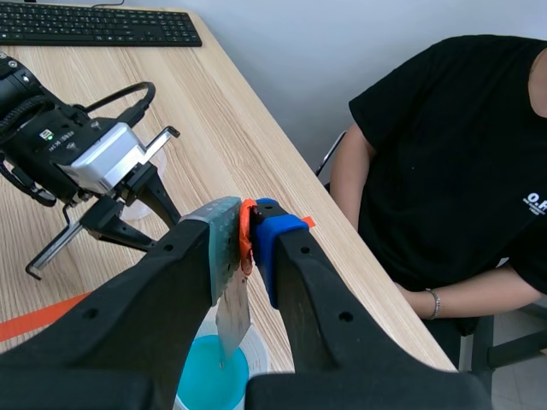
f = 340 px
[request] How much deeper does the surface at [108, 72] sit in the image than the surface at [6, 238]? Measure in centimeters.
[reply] 22.2
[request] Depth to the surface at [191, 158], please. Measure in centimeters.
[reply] 55.4
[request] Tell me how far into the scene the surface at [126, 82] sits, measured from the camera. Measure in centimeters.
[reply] 61.5
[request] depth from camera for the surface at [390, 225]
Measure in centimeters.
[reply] 68.7
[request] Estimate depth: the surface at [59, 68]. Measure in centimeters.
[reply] 58.7
